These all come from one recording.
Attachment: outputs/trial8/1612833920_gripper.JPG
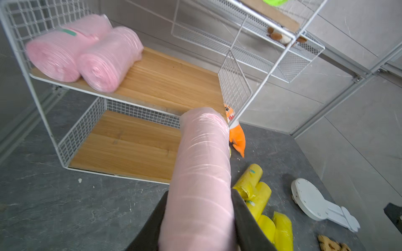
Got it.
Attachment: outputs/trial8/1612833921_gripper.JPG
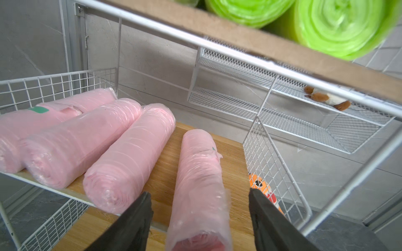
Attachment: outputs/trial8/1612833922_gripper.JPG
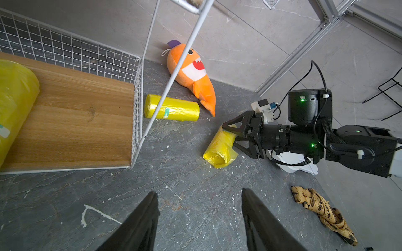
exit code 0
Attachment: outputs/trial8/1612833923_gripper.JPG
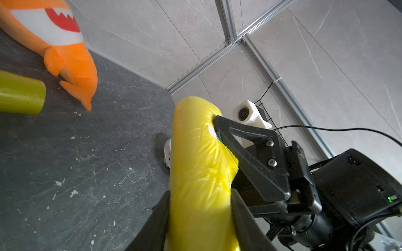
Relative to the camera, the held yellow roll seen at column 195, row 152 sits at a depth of 91 mm.
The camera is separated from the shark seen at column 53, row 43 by 246 mm.
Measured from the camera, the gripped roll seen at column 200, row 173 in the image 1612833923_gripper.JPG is 82 mm away.
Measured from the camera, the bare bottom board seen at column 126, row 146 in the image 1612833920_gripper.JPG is 410 mm away.
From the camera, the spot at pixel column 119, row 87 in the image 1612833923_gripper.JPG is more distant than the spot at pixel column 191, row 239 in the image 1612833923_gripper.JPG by 367 mm.
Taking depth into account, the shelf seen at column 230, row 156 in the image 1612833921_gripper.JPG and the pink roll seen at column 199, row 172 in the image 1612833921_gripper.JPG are 125 mm apart.
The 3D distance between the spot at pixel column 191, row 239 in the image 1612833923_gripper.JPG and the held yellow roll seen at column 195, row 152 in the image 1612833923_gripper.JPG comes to 41 mm.
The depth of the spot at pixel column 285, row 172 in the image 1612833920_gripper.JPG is 621 mm.
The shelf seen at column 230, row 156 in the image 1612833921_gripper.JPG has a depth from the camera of 250 mm.
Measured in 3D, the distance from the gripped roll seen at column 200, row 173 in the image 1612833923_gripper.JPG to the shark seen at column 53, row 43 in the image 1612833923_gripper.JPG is 342 mm.
